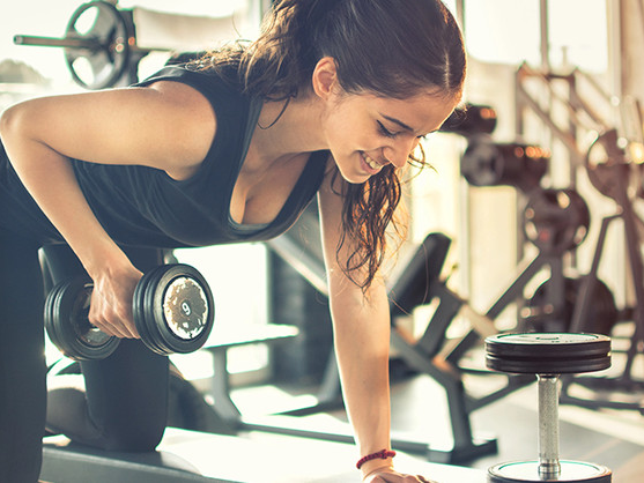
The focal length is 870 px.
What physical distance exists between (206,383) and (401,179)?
2.70m

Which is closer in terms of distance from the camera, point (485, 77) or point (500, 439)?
point (500, 439)

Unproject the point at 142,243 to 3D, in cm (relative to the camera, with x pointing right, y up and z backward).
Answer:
(-34, 0, -166)

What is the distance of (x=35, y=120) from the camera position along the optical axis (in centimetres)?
128

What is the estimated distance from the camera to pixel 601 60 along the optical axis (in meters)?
6.26

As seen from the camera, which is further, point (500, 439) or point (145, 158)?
point (500, 439)

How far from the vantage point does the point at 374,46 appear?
1229mm

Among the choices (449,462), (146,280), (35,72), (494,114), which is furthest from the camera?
(494,114)

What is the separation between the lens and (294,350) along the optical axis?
14.6ft

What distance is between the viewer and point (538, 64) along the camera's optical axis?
19.5 ft

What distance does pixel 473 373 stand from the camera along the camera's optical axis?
4.39m

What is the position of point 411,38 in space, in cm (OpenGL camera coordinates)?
(12, 28, -122)

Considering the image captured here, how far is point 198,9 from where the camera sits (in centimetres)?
399

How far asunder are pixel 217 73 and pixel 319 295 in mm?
2843

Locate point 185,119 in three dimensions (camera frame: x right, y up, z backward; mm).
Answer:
(-204, 182, -1300)

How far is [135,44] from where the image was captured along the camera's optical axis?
322 centimetres

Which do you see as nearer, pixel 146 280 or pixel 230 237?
pixel 146 280

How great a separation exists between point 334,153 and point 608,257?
575 cm

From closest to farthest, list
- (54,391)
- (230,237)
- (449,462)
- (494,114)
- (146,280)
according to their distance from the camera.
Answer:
(146,280), (230,237), (54,391), (449,462), (494,114)

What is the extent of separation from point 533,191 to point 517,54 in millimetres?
1619

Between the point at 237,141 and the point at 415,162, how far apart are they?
0.42m

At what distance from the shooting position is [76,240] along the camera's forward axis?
131 centimetres

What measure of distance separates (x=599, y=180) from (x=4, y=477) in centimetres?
323
